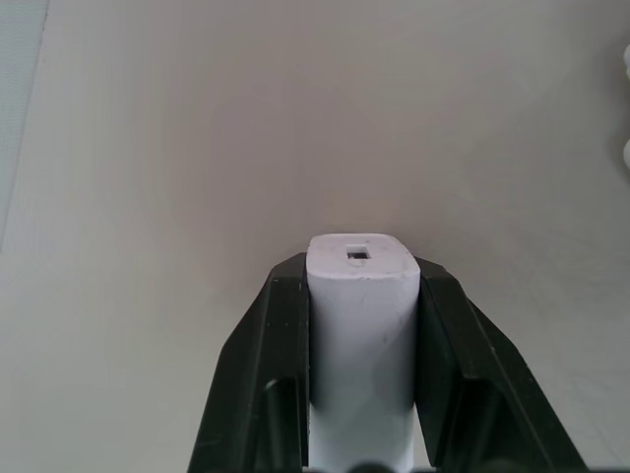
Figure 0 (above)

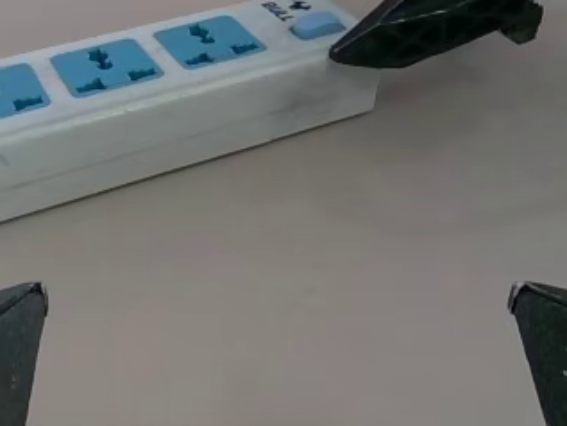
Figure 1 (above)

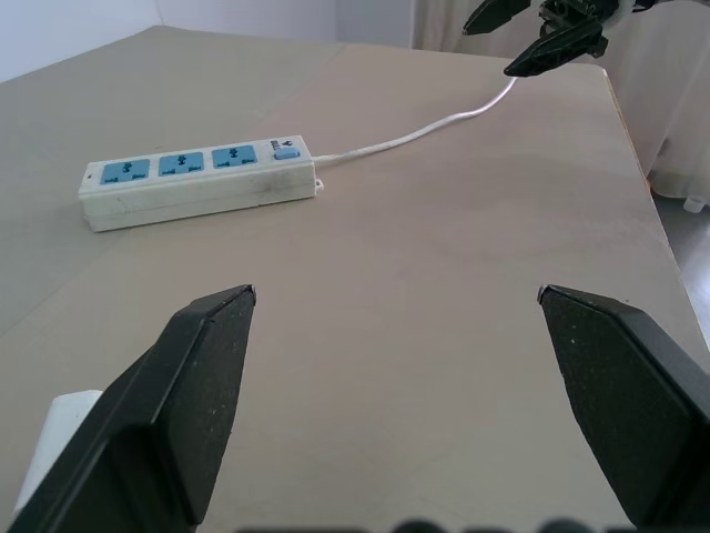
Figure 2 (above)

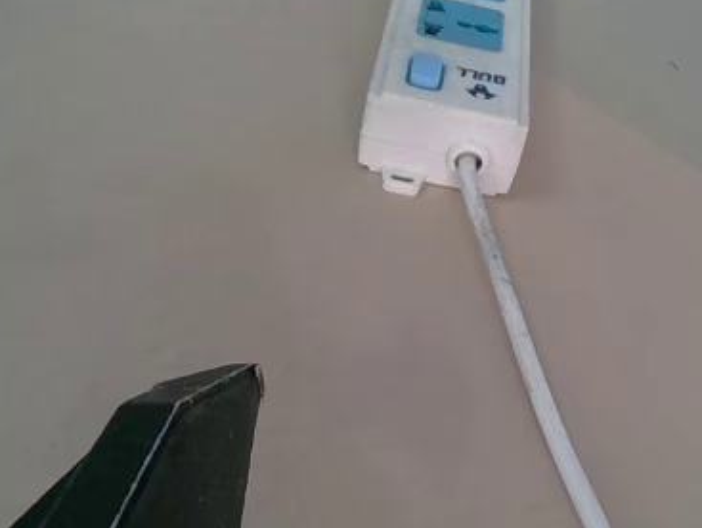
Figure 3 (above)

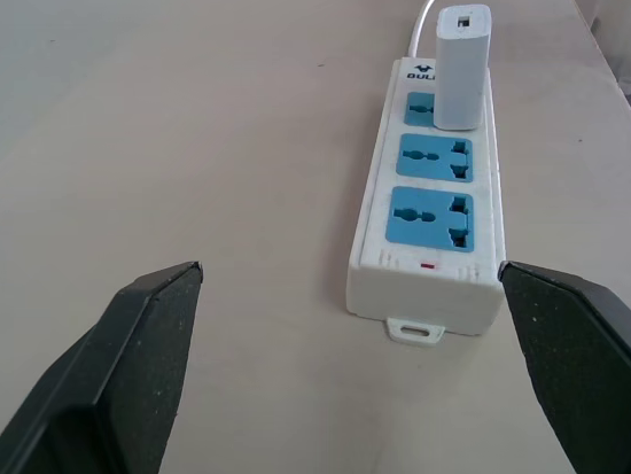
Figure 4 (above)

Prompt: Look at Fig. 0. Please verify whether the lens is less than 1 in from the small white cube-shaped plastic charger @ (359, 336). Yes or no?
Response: no

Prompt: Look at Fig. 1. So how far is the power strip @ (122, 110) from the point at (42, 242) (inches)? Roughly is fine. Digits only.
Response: 2

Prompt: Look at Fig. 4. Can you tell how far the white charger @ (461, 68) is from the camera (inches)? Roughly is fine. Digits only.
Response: 8

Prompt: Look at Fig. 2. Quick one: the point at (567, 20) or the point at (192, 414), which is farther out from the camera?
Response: point at (567, 20)

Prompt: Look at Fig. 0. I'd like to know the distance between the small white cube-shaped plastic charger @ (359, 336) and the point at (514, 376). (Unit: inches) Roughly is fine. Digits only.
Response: 1

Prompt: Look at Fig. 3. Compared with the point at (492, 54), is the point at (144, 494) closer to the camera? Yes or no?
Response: yes

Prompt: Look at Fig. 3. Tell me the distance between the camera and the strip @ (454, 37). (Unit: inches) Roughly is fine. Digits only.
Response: 11

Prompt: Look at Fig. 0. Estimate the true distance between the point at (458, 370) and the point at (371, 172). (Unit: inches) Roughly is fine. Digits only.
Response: 2

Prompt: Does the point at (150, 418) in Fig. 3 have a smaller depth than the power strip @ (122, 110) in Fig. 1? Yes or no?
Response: yes

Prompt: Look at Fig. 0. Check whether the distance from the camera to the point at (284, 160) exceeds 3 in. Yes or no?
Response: yes

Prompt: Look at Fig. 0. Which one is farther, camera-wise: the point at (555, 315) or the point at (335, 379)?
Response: point at (555, 315)

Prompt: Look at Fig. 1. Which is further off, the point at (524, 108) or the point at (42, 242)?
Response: point at (524, 108)

